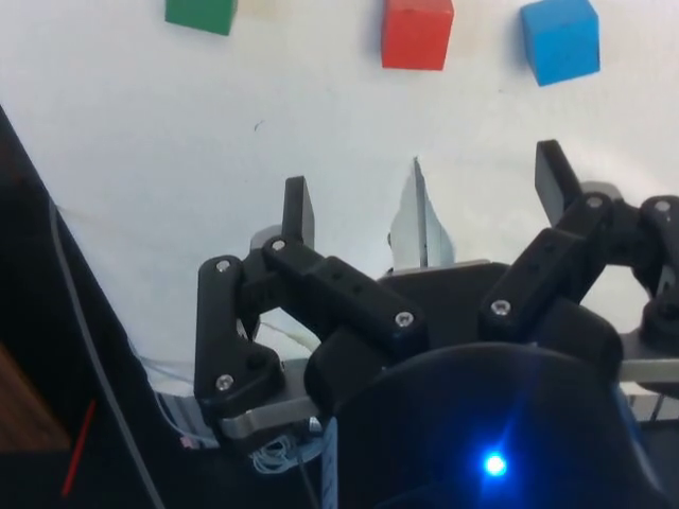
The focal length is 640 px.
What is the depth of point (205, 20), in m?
0.493
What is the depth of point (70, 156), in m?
0.637
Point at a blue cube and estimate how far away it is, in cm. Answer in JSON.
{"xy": [559, 27], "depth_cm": 49.0}
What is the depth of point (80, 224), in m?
0.699
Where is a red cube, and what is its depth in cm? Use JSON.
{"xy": [416, 31], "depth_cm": 49.4}
